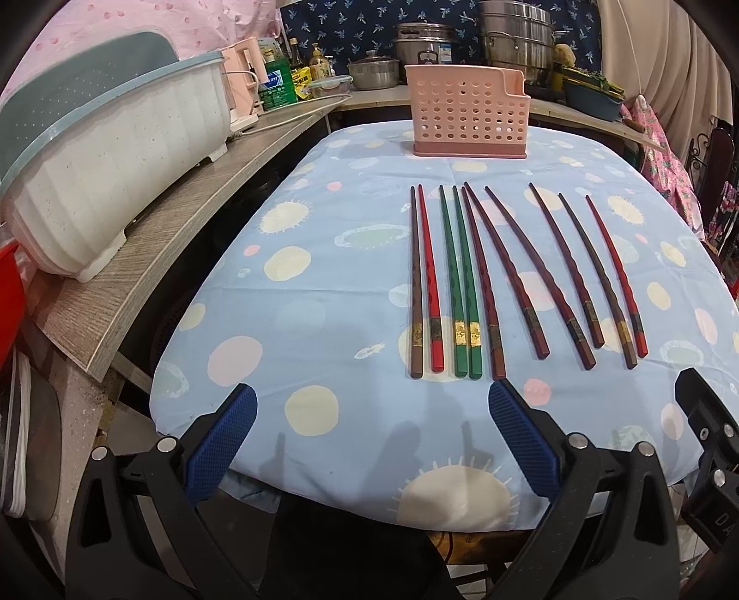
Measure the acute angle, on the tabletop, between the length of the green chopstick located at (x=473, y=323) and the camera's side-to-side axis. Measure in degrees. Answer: 81
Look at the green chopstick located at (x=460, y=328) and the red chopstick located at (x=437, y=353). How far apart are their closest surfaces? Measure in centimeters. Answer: 0.8
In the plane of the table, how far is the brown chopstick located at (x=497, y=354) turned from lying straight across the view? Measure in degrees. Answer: 83
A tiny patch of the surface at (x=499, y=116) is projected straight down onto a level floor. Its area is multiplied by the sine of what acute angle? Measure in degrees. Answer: 1
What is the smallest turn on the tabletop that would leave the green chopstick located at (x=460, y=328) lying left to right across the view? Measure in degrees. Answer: 83
